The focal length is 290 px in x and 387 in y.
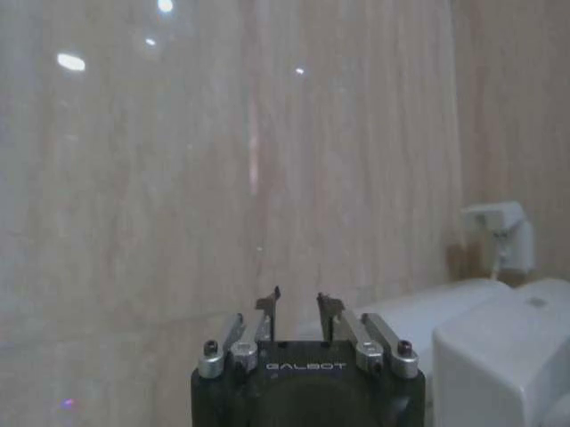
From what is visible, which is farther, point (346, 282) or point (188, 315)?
point (346, 282)

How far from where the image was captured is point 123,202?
12.82 inches

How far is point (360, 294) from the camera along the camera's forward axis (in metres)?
0.556

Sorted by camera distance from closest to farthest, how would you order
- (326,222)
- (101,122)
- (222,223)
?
(101,122), (222,223), (326,222)

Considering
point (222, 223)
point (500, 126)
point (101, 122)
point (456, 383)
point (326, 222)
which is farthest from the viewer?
point (500, 126)

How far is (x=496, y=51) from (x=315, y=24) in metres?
0.525

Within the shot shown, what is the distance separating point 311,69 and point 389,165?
0.248 meters

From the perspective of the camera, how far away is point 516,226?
0.718 meters

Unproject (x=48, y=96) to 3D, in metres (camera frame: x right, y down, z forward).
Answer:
(-0.245, -0.095, 0.296)

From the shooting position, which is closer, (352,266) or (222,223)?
(222,223)

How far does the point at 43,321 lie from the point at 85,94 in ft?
0.594

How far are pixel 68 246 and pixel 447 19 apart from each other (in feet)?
3.507

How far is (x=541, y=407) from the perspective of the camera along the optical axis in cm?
20.4

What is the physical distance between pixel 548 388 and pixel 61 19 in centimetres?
51.8

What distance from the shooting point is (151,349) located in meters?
0.328

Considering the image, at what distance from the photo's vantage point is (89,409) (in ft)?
0.944

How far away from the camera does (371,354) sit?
0.124 meters

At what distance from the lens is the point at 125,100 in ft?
1.113

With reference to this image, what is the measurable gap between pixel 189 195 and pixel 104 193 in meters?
0.093

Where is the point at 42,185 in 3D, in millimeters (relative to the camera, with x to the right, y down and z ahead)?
(-242, -25, 285)

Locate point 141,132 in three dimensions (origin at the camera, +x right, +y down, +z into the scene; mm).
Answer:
(-174, -78, 345)

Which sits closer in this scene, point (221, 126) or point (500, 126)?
point (221, 126)

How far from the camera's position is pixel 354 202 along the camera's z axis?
569 millimetres
